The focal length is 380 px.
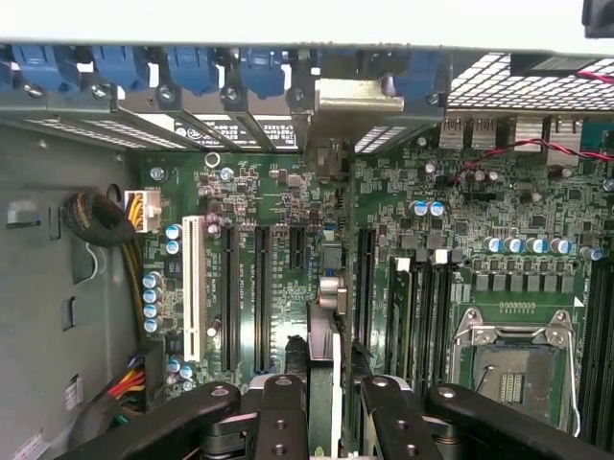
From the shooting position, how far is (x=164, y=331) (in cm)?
23.3

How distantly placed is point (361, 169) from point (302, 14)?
15.6cm

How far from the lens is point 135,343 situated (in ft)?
0.770

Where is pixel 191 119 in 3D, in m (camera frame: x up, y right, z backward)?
(0.040, -0.040, -0.131)

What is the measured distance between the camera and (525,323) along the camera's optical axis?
233 millimetres

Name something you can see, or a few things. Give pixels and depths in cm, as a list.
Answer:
- silver processor socket (509, 365): 23.4 cm
- green motherboard (287, 211): 22.7 cm
- thin dark gpu card (324, 373): 12.3 cm

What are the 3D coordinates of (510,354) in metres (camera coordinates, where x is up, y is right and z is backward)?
(-0.075, 0.127, -0.233)

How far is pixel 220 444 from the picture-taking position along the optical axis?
0.301 ft

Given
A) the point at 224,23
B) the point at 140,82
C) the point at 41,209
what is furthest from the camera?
the point at 41,209

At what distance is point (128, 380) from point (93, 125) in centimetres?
13.7

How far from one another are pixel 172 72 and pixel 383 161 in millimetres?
146

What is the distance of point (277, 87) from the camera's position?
0.354ft

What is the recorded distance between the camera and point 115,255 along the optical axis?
215 mm

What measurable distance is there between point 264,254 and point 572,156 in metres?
0.174

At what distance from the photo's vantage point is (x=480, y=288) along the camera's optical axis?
0.738 ft

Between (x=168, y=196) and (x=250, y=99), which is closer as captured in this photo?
(x=250, y=99)

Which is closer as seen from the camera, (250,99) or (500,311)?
(250,99)

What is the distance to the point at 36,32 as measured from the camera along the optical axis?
7.3cm
